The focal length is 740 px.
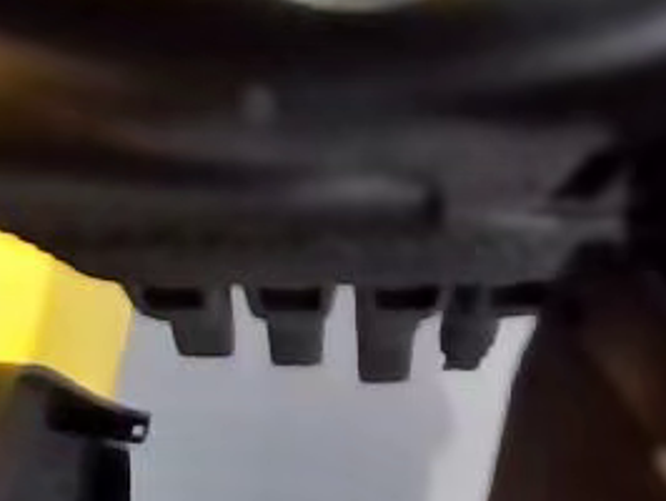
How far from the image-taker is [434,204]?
7.4 centimetres

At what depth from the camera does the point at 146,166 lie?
0.229 feet

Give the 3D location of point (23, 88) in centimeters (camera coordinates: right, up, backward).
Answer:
(-2.4, 1.2, -6.4)

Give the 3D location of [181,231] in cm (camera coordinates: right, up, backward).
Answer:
(-1.6, 0.2, -8.0)

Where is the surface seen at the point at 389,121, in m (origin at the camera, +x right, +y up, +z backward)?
(0.005, 0.010, -0.065)

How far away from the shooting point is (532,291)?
0.126 m

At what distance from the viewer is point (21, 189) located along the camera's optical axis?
0.074 m

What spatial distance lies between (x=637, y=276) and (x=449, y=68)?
3.0cm

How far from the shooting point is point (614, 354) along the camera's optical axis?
0.074 m

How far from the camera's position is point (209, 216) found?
0.076 meters

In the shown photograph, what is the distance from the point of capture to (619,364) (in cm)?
7.3

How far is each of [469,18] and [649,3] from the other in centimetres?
1.2

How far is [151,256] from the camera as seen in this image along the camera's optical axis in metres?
0.086

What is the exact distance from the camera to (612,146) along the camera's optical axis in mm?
65

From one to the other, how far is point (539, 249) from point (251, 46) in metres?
0.038
